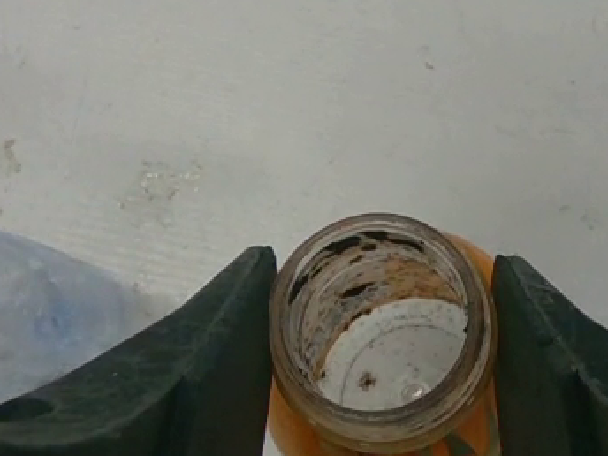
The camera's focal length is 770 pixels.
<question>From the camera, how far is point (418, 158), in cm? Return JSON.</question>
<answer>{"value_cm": 32.6}</answer>
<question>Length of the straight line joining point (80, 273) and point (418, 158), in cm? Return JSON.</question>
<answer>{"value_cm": 14.6}</answer>
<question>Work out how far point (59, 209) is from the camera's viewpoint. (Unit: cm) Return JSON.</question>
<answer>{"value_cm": 33.4}</answer>
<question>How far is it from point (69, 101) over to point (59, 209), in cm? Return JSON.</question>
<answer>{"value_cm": 4.8}</answer>
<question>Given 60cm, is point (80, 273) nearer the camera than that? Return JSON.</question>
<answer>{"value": true}</answer>
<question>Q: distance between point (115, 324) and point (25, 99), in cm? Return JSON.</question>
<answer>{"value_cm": 10.7}</answer>
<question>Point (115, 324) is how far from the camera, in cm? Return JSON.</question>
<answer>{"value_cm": 32.0}</answer>
